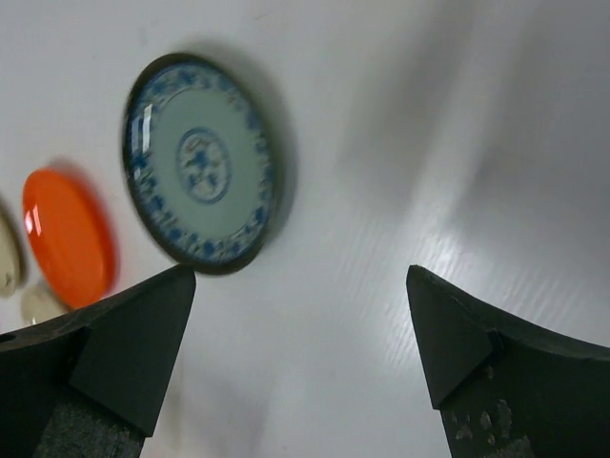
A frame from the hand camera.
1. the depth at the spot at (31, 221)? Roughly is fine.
~41 cm.
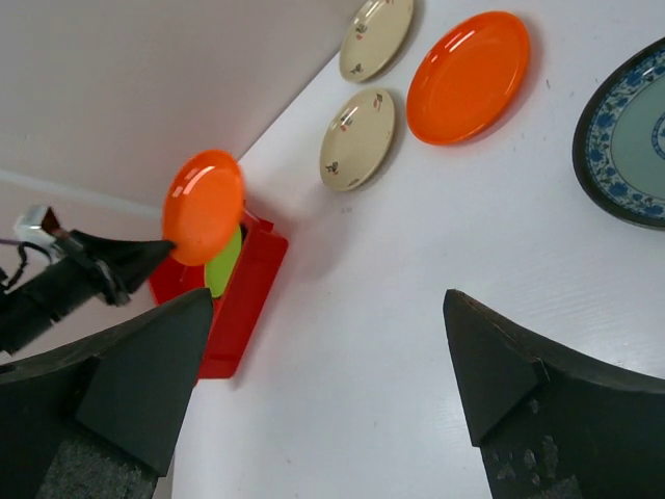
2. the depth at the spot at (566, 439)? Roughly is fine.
~7 cm.
